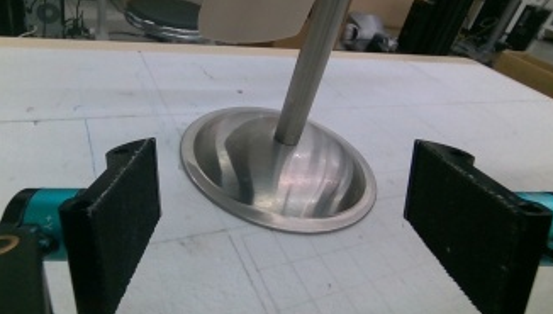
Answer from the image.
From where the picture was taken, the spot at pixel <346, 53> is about 21 inches away.
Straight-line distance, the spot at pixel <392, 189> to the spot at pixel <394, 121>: 5 inches.
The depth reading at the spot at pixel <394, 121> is 15 inches.
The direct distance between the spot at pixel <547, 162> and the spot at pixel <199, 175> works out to 14 inches.
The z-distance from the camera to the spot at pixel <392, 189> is 11 inches.
